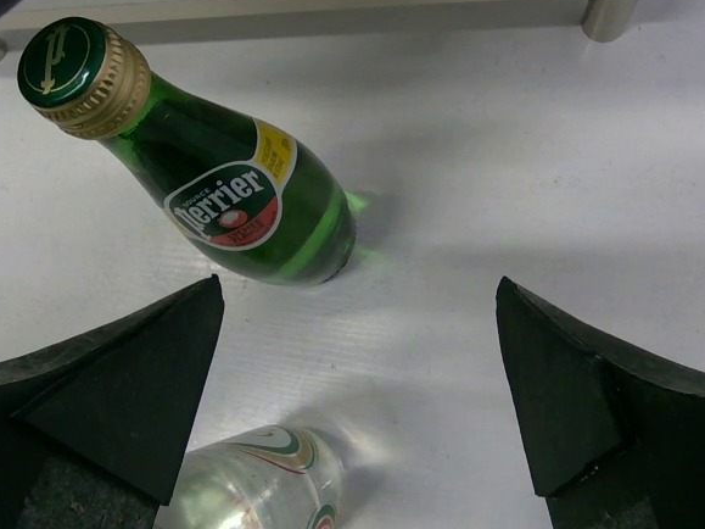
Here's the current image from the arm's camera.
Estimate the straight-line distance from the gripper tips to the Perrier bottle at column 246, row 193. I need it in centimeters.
roughly 5.6 centimetres
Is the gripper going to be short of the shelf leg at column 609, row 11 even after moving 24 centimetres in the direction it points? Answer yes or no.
No
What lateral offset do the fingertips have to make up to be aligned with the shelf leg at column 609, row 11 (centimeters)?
My estimate is 13.3 centimetres to the right.
